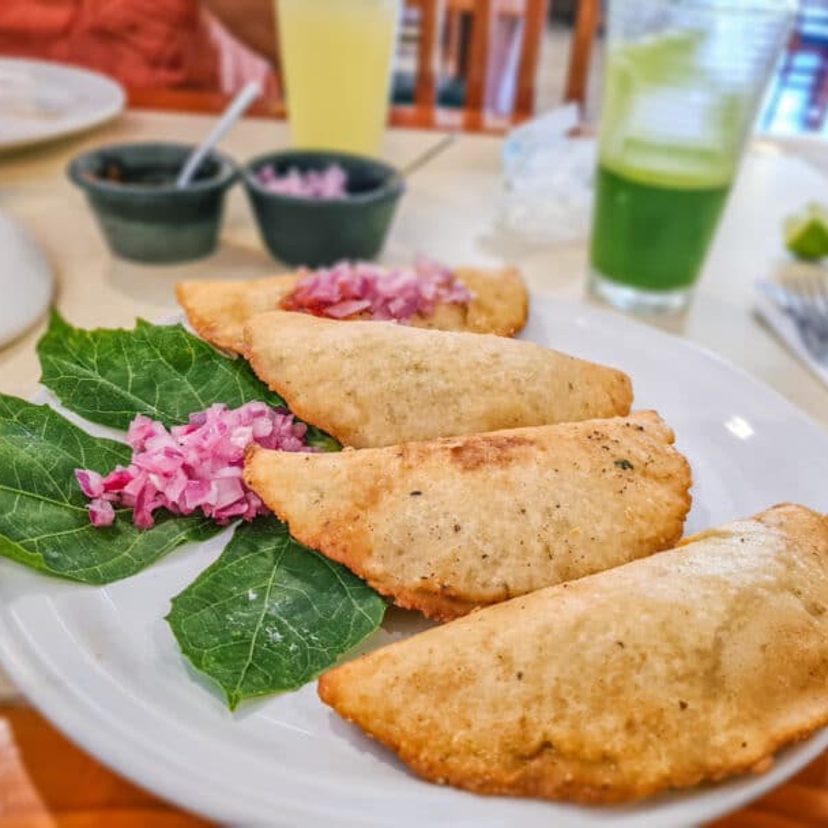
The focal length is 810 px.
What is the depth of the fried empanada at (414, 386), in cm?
27.7
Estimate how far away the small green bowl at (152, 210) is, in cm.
43.9
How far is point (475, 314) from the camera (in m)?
0.33
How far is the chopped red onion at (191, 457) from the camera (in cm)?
23.4
